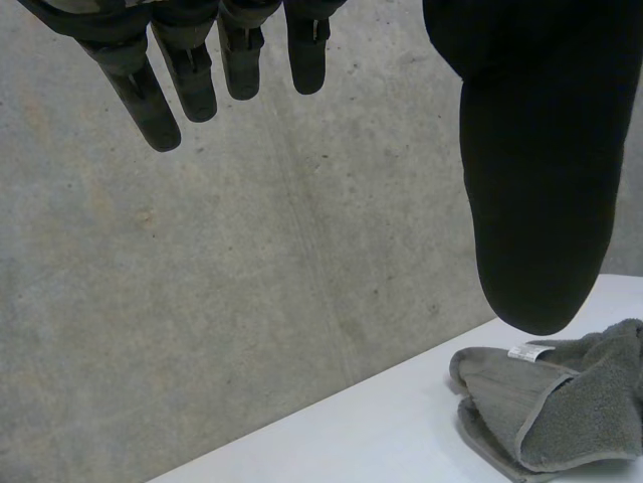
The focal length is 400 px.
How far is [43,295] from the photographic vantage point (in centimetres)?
58.4

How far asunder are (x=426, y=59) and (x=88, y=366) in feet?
2.692

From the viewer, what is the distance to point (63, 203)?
0.590 metres

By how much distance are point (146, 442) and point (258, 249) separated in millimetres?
363

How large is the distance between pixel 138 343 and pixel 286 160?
393 mm

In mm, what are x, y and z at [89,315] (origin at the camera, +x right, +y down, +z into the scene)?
(-360, 109, 605)

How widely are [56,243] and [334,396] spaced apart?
526mm

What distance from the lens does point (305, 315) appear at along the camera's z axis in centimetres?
71.9

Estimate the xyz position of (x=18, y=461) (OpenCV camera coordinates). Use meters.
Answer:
(-0.449, 0.320, 0.579)

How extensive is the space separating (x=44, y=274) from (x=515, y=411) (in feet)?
2.193

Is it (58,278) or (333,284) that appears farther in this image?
(333,284)

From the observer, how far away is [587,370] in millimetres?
449

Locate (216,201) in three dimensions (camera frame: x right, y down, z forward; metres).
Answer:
(-0.178, -0.073, 0.664)

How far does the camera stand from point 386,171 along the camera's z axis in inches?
30.14

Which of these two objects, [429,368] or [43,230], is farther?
[429,368]

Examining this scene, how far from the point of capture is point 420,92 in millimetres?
785

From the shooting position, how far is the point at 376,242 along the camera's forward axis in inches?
30.01

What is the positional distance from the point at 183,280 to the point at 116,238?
12.1 cm

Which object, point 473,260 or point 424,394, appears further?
point 473,260

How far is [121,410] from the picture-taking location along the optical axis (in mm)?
622

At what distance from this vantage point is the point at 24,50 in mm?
571
